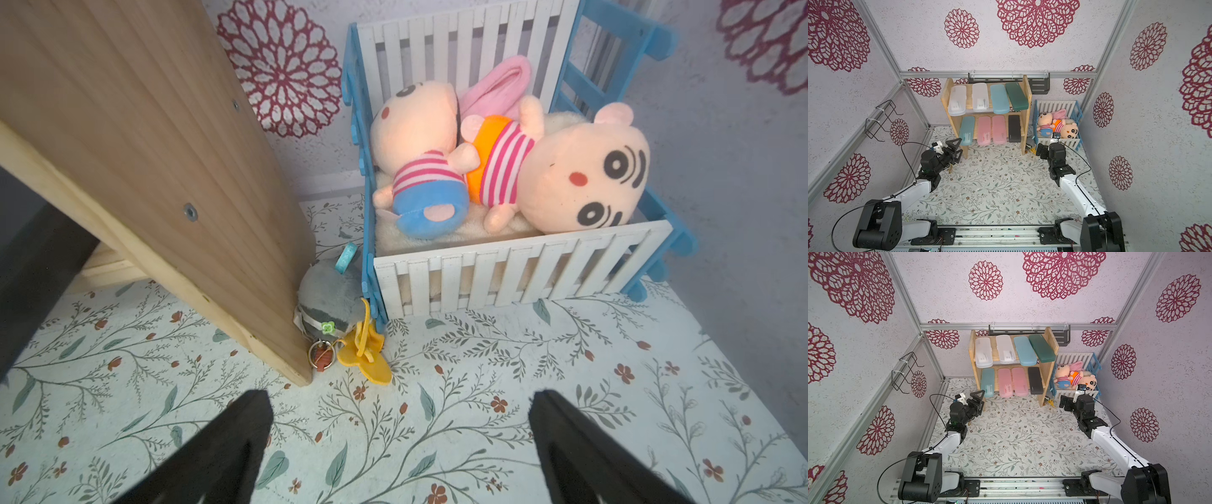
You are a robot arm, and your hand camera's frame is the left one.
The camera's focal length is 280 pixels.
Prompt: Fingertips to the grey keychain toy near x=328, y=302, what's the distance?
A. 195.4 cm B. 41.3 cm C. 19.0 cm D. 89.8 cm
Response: C

